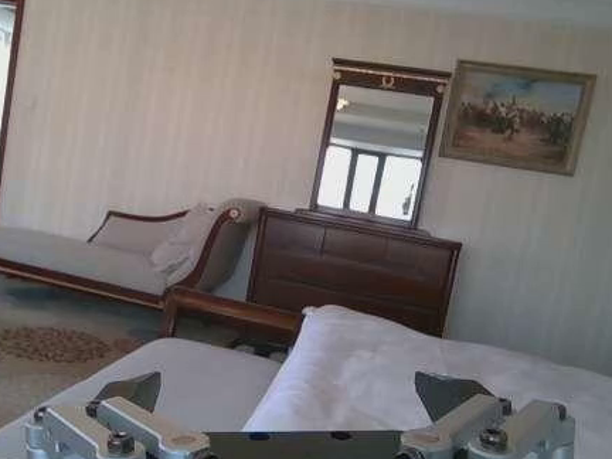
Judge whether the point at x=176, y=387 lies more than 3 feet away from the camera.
yes

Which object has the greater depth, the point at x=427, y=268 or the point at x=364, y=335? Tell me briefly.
The point at x=427, y=268, by depth.

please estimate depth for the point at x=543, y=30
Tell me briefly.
That's 12 feet.

